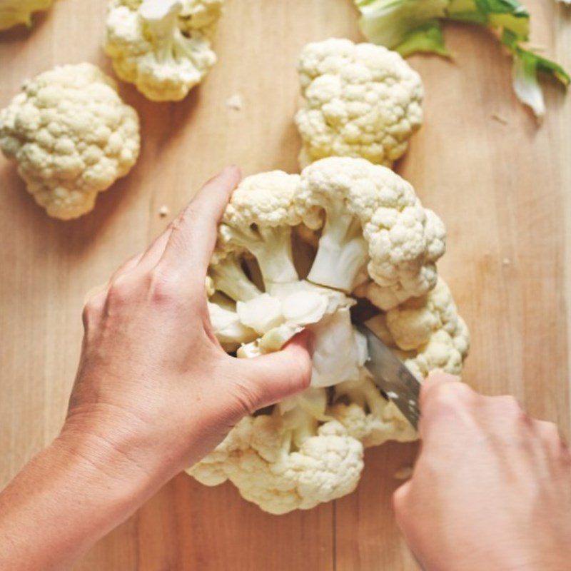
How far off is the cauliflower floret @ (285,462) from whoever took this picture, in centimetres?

66.8 cm

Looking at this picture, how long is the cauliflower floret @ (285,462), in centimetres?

8.9 cm

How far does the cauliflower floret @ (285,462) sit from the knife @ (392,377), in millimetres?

71 mm

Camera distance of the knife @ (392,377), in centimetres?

65.8 cm

